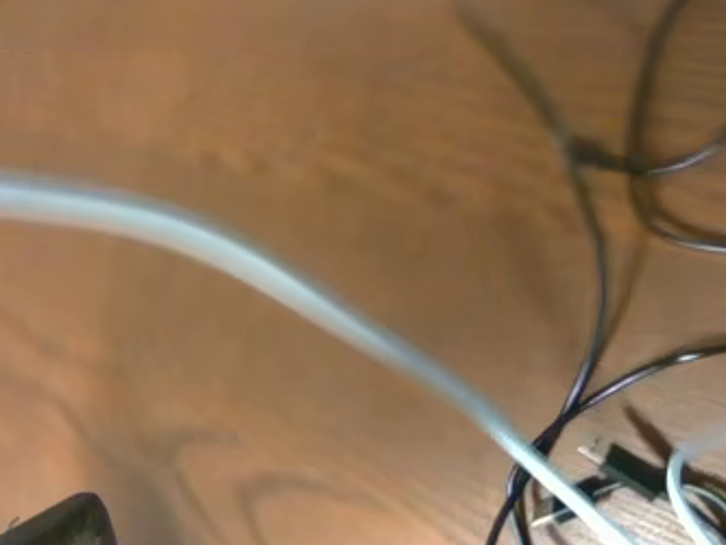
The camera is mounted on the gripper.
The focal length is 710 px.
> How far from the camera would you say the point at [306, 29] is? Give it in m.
Its depth is about 0.507 meters.
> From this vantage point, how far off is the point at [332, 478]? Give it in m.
The depth is 0.430 meters.
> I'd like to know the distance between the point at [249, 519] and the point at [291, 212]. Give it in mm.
Roughly 205 millimeters in a straight line.
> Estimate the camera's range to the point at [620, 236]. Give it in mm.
Its depth is about 334 millimeters.
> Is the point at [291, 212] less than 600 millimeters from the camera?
yep
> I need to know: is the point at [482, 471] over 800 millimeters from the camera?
nope
